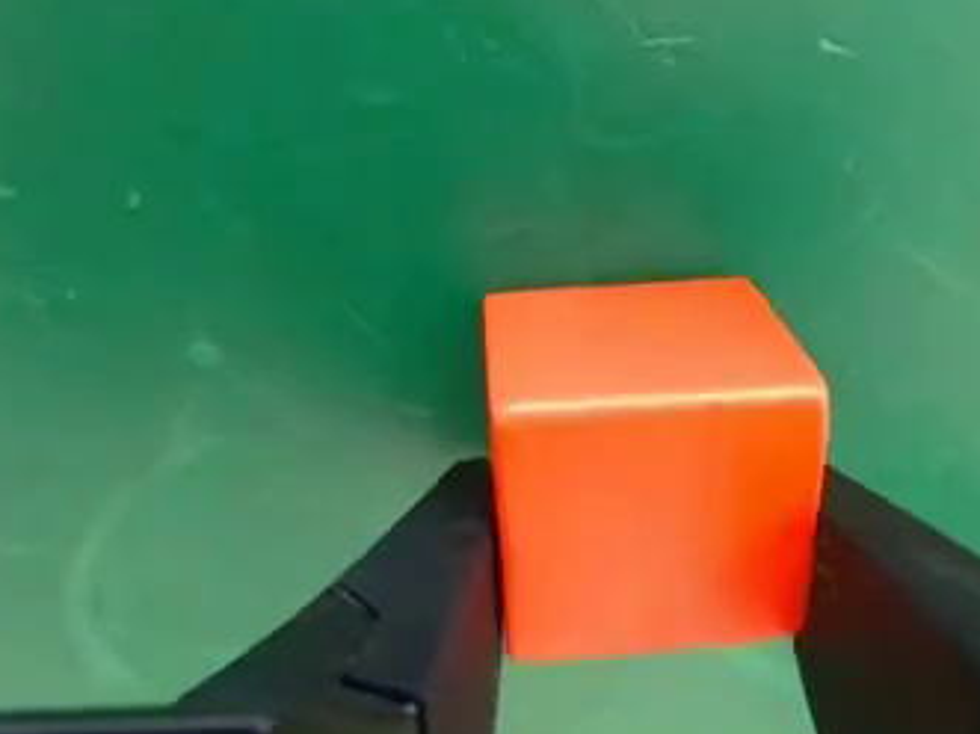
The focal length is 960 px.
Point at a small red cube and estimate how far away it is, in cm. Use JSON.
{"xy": [652, 466], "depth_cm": 8.9}
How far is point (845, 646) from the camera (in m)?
0.087
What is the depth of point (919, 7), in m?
0.106
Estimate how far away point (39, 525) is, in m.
0.116
